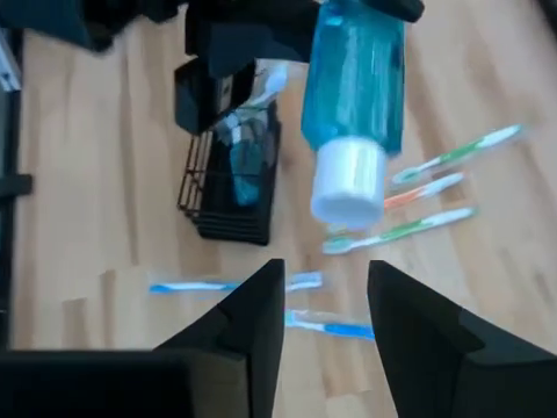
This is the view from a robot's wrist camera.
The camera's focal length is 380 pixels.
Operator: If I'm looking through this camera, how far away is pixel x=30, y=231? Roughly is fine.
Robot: 18 inches
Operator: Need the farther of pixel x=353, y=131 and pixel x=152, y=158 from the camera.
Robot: pixel x=152, y=158
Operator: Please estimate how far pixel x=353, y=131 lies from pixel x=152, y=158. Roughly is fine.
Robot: 16 inches
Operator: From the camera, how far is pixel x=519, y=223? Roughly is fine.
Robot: 17 inches
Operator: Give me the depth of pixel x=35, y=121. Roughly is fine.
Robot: 19 inches
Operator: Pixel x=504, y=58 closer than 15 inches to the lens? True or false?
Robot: false
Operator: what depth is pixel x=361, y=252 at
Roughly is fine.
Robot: 17 inches
